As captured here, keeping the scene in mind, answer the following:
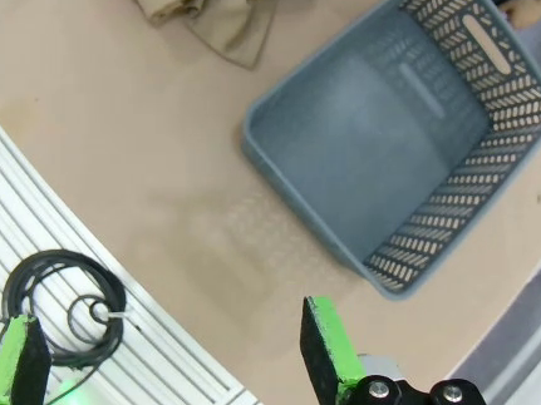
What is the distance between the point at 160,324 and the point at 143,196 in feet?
0.744

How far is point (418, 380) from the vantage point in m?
0.546

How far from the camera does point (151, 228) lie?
0.494m

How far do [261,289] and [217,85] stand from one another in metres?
0.238

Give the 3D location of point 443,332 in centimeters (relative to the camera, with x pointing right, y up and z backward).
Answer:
(22.8, -17.1, -55.1)

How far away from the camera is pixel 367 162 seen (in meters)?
0.533

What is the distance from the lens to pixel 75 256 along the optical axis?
0.601 meters

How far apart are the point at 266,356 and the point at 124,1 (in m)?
0.456

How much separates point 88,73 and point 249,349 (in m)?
0.372

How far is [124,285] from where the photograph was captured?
0.620 m

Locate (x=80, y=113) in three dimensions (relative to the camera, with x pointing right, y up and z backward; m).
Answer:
(-0.216, 0.102, -0.480)

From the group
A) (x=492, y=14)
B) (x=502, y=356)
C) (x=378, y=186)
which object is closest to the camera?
(x=492, y=14)

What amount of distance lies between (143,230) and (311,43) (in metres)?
0.296

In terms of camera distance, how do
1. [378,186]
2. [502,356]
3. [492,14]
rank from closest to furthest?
1. [492,14]
2. [378,186]
3. [502,356]

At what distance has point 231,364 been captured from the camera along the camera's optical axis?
1.664ft

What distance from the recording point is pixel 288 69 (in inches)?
20.43

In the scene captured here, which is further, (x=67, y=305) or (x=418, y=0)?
(x=67, y=305)

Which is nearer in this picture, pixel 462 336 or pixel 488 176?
pixel 488 176

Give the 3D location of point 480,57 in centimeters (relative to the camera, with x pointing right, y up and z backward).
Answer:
(25.9, 18.0, -50.0)

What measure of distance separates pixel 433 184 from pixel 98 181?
0.403m

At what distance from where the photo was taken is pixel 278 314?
1.695 ft

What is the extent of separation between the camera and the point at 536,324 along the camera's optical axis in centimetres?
159.4
